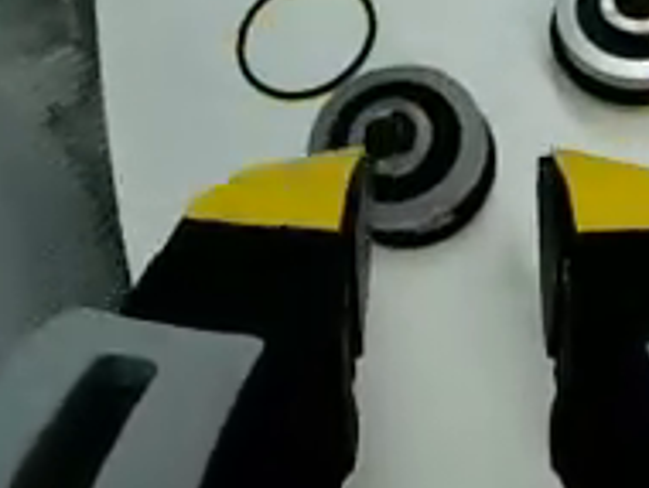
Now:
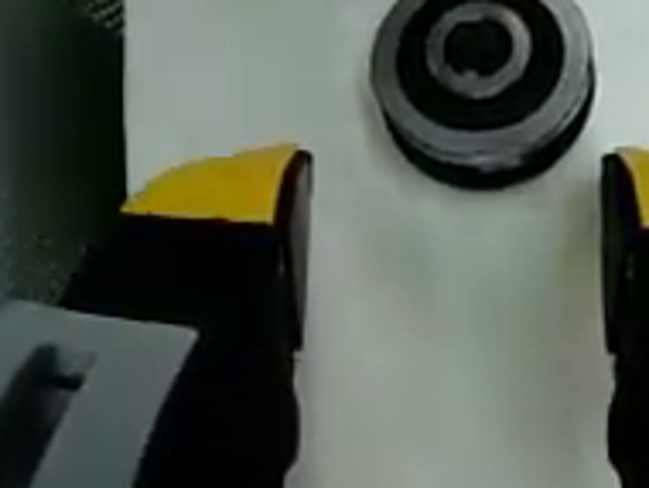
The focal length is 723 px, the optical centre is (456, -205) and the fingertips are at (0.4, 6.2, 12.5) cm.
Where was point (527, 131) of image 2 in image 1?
[434, 201]
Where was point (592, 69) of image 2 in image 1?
[491, 142]
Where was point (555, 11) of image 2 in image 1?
[451, 101]
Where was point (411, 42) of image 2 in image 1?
[338, 137]
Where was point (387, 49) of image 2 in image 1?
[320, 144]
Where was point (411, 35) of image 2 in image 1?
[337, 132]
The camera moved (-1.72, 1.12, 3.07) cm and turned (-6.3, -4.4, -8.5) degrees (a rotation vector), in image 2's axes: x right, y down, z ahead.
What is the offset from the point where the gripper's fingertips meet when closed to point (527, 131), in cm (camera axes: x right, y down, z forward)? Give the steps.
In image 1: (434, 201)
Lens distortion: too large to triangulate
Estimated depth ≈ 11.7 cm
Right of the camera ≈ 1.2 cm
Down from the camera ≈ 5.9 cm
From the fingertips = (right, down, depth) - fingertips = (1.2, 5.9, 11.7) - (0.4, 6.2, 12.5) = (0.8, -0.3, -0.8) cm
If I closed now, would that point be between the fingertips? yes
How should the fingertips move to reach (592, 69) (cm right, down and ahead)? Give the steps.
In image 1: (491, 142)
Lens distortion: too large to triangulate
Estimated depth ≈ 13.2 cm
Right of the camera ≈ 2.6 cm
Down from the camera ≈ 5.4 cm
From the fingertips = (right, down, depth) - fingertips = (2.6, 5.4, 13.2) - (0.4, 6.2, 12.5) = (2.2, -0.8, 0.7) cm
If I closed now, would that point be between the fingertips? maybe
